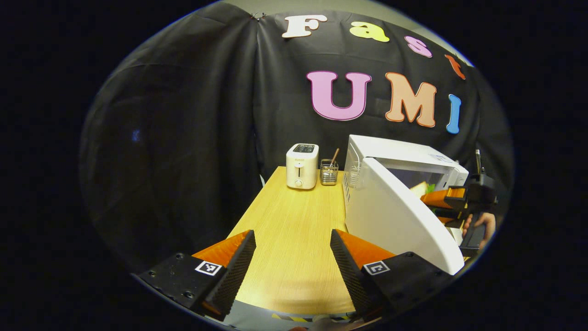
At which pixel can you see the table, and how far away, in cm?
[294,220], 42.3 cm

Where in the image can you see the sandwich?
(421, 188)

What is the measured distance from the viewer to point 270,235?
362mm

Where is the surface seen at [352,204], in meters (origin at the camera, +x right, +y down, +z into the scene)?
(0.160, 0.111, 0.369)

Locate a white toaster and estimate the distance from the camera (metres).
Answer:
(302, 172), 0.553 metres

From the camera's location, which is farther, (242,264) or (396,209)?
(396,209)

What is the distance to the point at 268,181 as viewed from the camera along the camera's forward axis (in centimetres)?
64.2

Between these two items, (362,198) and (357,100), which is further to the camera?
(357,100)

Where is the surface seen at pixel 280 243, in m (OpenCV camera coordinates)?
(-0.035, 0.224, 0.337)

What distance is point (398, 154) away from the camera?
317 millimetres

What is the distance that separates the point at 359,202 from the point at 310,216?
0.575ft

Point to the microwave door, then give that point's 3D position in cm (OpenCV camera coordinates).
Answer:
[399, 216], at (15.7, 8.1, 16.5)

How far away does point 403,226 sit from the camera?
5.88 inches

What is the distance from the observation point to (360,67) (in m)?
0.496

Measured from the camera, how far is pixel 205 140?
46.4 centimetres

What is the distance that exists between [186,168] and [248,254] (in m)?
0.450

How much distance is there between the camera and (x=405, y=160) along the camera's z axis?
0.280 meters

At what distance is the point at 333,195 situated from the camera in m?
0.550

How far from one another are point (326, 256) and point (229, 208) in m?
0.538

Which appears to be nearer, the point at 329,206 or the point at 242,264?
the point at 242,264

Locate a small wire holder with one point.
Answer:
(328, 172)

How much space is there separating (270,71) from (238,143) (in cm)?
46.5
